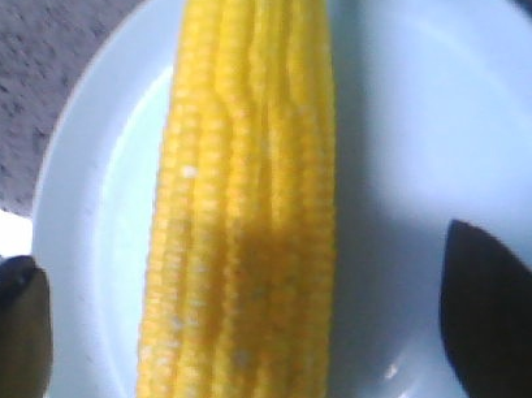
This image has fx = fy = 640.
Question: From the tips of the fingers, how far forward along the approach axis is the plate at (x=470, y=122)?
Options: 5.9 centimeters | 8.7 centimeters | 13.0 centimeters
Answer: 5.9 centimeters

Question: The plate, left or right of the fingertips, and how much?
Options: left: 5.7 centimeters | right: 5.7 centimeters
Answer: right: 5.7 centimeters

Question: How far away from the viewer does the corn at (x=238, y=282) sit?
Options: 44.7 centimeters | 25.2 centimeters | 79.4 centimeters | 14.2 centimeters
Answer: 14.2 centimeters

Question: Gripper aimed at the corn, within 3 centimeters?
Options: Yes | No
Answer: Yes

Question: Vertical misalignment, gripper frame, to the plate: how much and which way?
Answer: Up: 1.2 centimeters

